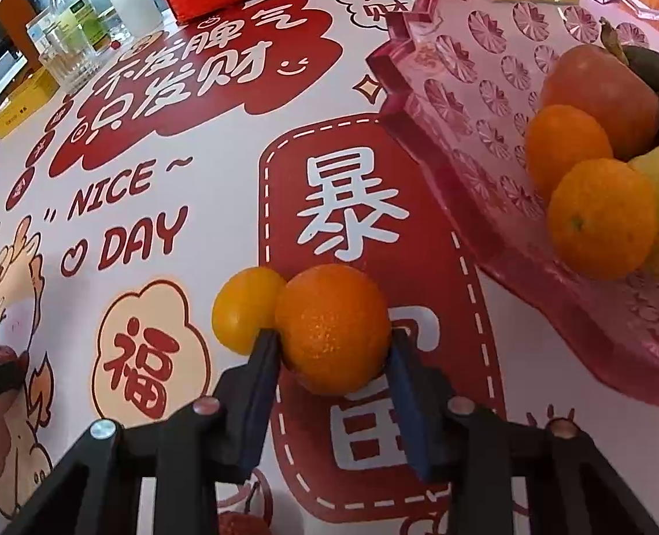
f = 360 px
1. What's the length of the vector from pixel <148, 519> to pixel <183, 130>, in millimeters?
254
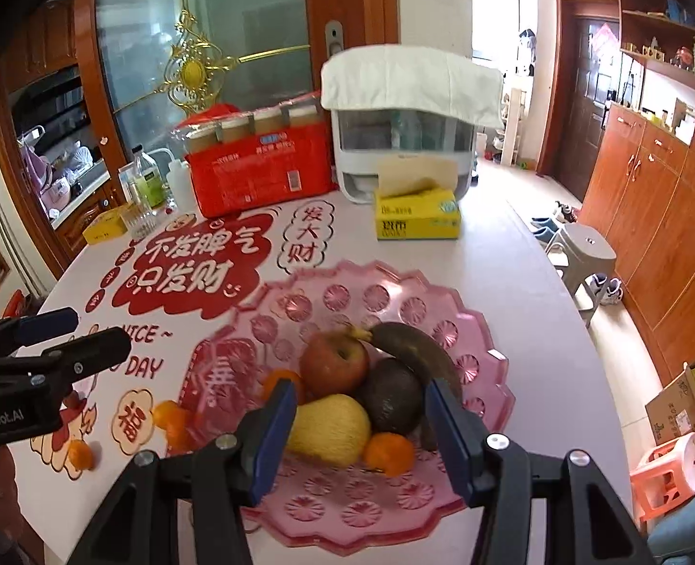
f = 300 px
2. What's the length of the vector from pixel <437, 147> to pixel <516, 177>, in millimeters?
2467
